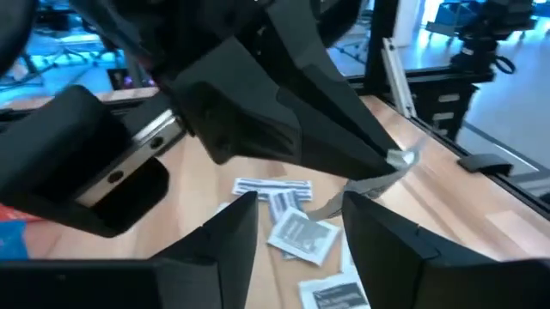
> What's the camera depth reading for the point at (266, 45)?
1) 5.9 cm 2) 51.6 cm 3) 25.0 cm 4) 12.1 cm
4
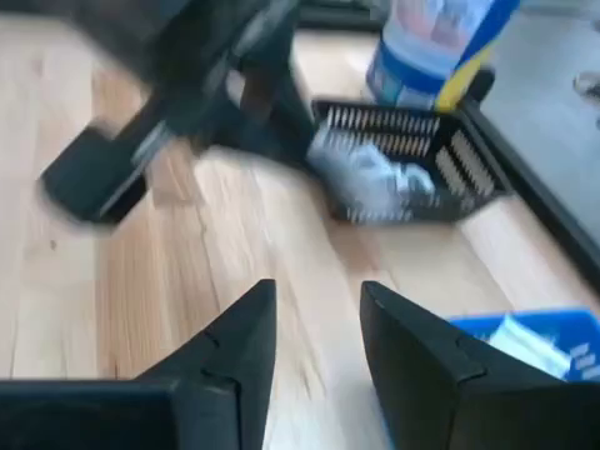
> What's the camera depth reading for the point at (108, 189)?
1) 16.7 cm 2) 9.4 cm
1
